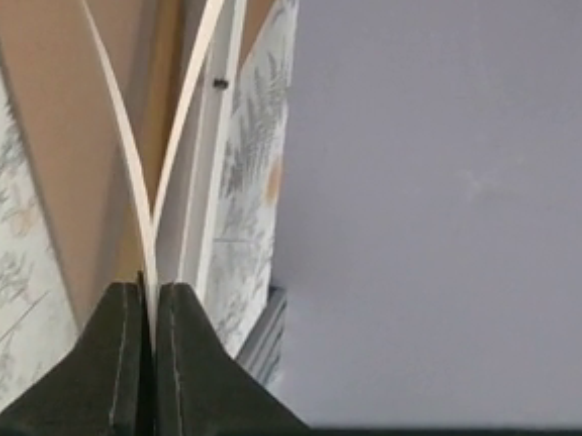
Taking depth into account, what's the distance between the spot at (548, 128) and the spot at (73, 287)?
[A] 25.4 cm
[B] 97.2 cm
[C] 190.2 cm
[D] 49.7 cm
[D]
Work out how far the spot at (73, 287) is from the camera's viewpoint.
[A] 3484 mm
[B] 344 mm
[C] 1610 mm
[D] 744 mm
[B]
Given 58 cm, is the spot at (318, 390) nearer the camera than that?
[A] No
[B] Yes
[A]
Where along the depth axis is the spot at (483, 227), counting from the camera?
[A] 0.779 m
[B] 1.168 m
[A]
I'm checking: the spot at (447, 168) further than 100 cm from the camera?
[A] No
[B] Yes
[A]
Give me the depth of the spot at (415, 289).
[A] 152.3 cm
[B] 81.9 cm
[B]
